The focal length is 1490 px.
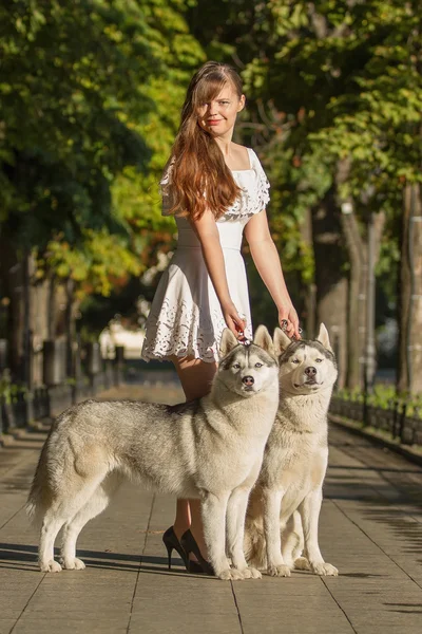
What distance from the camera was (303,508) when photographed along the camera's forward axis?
8.45 meters

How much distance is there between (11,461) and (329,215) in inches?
769

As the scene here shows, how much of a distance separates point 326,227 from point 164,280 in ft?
89.4

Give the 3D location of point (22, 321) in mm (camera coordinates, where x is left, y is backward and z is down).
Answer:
(4250, -33688, 107)

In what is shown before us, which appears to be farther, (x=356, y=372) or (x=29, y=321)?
(x=356, y=372)

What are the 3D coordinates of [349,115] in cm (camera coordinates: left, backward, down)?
(-225, -2417, -325)

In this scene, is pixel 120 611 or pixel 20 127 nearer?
pixel 120 611

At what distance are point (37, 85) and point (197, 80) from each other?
13.4 metres

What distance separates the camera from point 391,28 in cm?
2445

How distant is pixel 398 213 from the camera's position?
95.2 ft

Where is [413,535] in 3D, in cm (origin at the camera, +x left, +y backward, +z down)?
(-147, -1089, 159)

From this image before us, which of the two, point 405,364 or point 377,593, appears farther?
point 405,364

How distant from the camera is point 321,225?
117 ft

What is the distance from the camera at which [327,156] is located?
986 inches

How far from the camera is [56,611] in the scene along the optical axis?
7.21 m

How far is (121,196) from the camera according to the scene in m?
38.8

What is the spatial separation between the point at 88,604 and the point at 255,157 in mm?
2790

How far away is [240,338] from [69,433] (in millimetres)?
1133

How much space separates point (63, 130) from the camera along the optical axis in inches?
853

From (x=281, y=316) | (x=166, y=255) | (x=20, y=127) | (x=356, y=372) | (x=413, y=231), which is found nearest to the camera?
(x=281, y=316)

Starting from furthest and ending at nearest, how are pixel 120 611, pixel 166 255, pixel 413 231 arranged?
pixel 166 255 → pixel 413 231 → pixel 120 611

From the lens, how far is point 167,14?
122 ft

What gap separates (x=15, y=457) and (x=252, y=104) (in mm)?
14628
